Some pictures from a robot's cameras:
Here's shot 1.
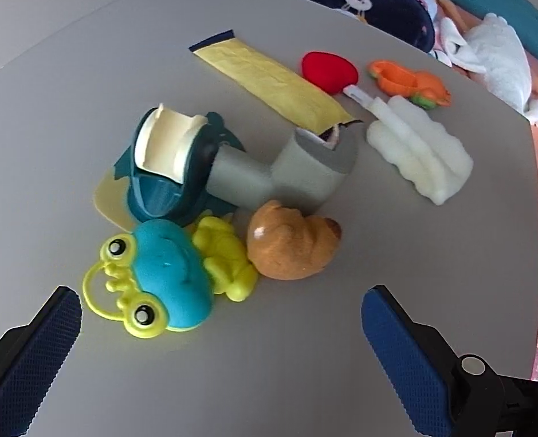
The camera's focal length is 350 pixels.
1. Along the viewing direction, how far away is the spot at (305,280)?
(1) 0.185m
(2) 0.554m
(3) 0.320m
(1) 0.185m
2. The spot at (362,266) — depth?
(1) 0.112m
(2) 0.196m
(2) 0.196m
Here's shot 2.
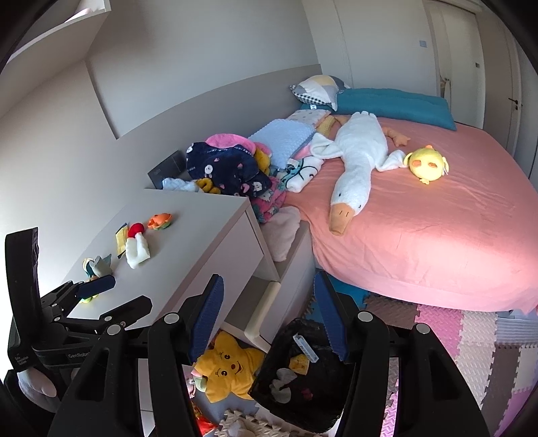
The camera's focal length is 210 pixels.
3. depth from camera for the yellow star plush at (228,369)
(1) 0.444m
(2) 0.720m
(2) 0.720m
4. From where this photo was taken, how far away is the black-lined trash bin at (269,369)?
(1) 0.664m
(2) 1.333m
(1) 0.664m
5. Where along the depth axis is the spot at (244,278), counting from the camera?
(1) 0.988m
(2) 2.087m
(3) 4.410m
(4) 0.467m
(4) 0.467m
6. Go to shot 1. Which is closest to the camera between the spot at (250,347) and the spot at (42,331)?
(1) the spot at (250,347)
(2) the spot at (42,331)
(2) the spot at (42,331)
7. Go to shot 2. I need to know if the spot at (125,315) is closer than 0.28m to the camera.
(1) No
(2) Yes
(2) Yes
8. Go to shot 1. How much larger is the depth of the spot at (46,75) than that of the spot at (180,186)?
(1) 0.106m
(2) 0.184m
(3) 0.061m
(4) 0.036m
(3) 0.061m
